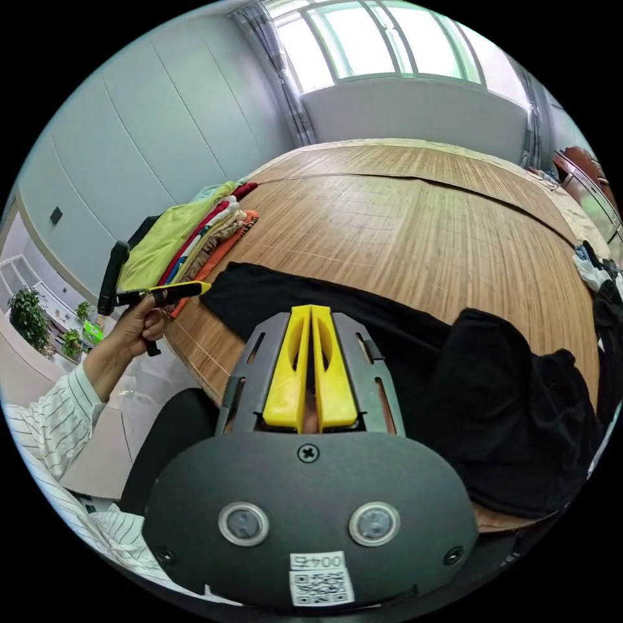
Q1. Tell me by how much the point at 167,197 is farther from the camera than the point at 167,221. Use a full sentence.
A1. Measured from the camera, the point at 167,197 sits behind the point at 167,221 by 58.6 cm.

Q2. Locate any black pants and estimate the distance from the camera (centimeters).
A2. 363,317, 28.4 cm

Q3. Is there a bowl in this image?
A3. Nope

